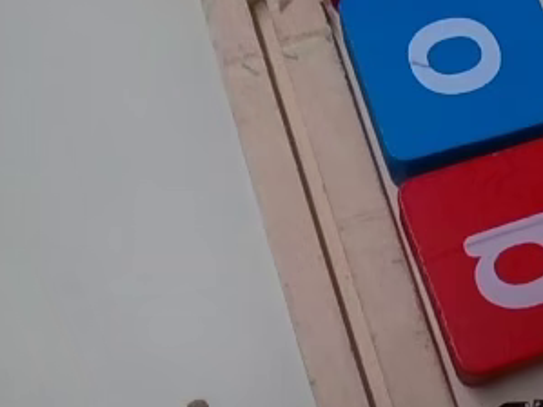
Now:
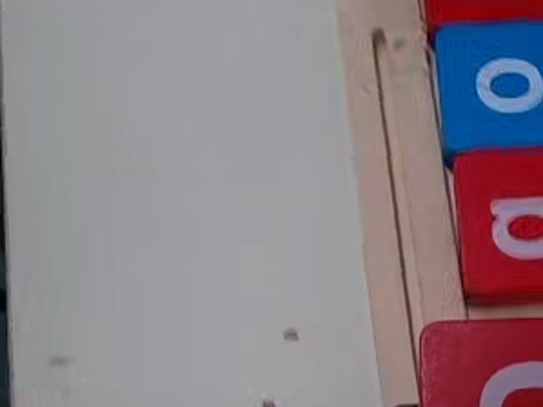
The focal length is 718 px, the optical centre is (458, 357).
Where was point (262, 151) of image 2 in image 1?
[121, 173]
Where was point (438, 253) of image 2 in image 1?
[382, 279]
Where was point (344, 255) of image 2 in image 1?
[254, 299]
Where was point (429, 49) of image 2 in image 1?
[328, 5]
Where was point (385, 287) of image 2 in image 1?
[318, 337]
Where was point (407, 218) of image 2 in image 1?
[333, 237]
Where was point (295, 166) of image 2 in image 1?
[169, 186]
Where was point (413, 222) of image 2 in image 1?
[341, 242]
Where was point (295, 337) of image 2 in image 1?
out of view
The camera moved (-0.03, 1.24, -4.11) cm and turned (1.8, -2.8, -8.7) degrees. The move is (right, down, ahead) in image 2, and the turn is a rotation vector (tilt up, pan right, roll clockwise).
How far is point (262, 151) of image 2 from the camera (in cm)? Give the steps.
Same point in image 1: (121, 173)
Lens distortion: small
Without the rotation = (121, 173) rotated by (-1.8, 2.8, 8.7) degrees = (194, 156)
Shift in x = 194 − 262 = -68 px
Pixels from centre = 194 − 458 = -264 px
Depth = (focal length × move right − pixels from centre × move ahead) / shift = (718 × (-0.03) − (-264) × (-4.11)) / (-68) = (-21.54 − 1085.04) / (-68) = -1106.58 / (-68) = 16.3 cm
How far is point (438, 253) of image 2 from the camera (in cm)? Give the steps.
Same point in image 1: (382, 279)
Lens distortion: small
Without the rotation = (382, 279) rotated by (-1.8, 2.8, 8.7) degrees = (428, 294)
Shift in y = 294 − 253 = 41 px
Pixels from centre = 294 − 357 = -63 px
Depth = (focal length × move down − pixels from centre × move ahead) / shift = (718 × 1.24 − (-63) × (-4.11)) / 41 = (890.32 − 258.93) / 41 = 631.39 / 41 = 15.4 cm
